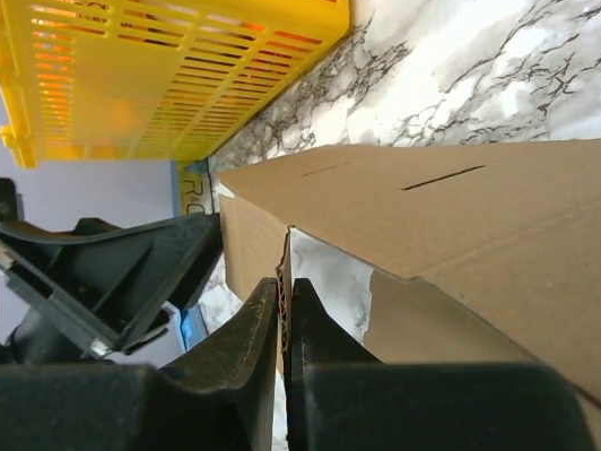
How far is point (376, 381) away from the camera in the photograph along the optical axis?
33 mm

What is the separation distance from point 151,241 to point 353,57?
20.3 centimetres

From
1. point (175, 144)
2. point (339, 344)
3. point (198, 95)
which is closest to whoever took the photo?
point (339, 344)

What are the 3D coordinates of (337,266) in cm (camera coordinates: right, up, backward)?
(2.8, -3.1, -34.3)

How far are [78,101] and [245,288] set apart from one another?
0.292 metres

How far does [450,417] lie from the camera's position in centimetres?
3.1

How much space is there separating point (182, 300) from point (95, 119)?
0.802ft

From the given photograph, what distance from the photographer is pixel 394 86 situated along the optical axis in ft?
0.954

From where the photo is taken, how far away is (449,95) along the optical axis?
0.248 m

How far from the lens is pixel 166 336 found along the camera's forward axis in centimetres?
73.8

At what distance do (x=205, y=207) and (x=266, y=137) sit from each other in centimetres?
19.2

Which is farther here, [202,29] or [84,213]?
[84,213]

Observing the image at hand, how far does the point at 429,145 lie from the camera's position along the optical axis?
0.853ft

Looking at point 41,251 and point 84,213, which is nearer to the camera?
point 41,251

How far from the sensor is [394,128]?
28.9 centimetres

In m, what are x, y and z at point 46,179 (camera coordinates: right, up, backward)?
(-0.393, 0.072, -0.686)

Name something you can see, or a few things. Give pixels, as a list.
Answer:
- paper box [482, 217]

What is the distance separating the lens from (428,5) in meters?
0.266
